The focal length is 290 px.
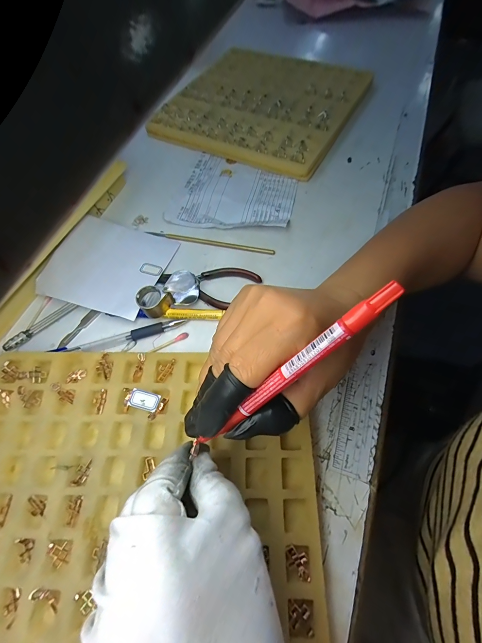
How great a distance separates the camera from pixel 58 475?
0.689ft

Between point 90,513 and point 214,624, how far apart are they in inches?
5.12

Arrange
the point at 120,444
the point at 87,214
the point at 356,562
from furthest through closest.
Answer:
the point at 87,214 → the point at 120,444 → the point at 356,562

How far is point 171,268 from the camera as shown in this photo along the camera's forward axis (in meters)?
0.306

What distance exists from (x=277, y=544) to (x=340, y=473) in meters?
0.066

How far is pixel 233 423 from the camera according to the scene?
0.152 metres

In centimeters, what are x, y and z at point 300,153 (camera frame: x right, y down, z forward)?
(7.3, -20.7, 35.3)

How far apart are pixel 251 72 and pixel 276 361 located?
54.3cm

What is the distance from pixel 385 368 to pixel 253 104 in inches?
15.91

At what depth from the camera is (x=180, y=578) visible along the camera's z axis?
11.0 centimetres

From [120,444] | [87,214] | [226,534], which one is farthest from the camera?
[87,214]

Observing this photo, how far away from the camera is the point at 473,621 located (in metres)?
0.164

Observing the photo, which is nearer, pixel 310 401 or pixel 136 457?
pixel 310 401

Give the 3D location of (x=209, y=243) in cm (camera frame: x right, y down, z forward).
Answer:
(-3.5, -8.8, 32.3)

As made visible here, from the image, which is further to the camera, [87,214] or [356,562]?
[87,214]

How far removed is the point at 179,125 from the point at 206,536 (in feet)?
1.546

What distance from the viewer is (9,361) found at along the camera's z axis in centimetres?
24.2

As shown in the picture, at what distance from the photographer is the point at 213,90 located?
44.1cm

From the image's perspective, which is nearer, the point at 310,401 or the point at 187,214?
the point at 310,401

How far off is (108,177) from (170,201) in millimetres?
76

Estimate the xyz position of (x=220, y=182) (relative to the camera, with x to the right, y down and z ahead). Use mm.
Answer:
(-26, -178, 365)

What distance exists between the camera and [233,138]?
0.385m

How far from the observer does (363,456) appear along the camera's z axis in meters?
0.216
